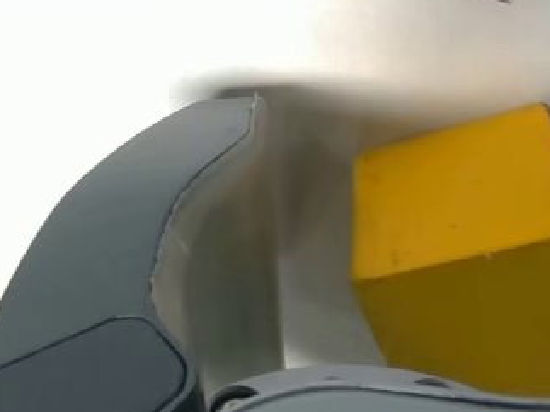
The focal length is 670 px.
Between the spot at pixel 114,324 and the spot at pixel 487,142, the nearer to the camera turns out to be the spot at pixel 114,324.
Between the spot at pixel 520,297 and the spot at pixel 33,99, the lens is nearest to the spot at pixel 520,297.
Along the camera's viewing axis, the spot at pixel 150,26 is 13.2 cm out.
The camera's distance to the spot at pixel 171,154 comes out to 10.1 cm.
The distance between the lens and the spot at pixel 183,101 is 14.2 cm.
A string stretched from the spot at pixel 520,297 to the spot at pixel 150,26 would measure 8.6 cm.
